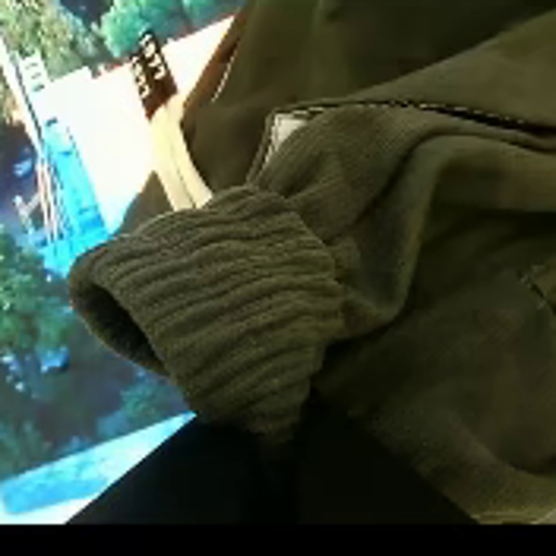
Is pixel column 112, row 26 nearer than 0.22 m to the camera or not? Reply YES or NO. NO
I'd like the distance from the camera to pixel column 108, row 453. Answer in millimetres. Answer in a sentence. Relative to the camera, pixel column 108, row 453 sits at a depth of 440 mm.
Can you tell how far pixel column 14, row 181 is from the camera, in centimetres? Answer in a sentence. Seen from the camera, pixel column 14, row 181 lies at a depth of 42.2 cm.
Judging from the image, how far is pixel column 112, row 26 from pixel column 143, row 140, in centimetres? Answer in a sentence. The direct distance between pixel column 112, row 26 and pixel column 143, row 140 works out to 6.1 cm.
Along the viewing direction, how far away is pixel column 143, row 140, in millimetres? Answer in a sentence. Pixel column 143, row 140 has a depth from the camera of 397 mm.
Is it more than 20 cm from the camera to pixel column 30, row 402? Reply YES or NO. YES
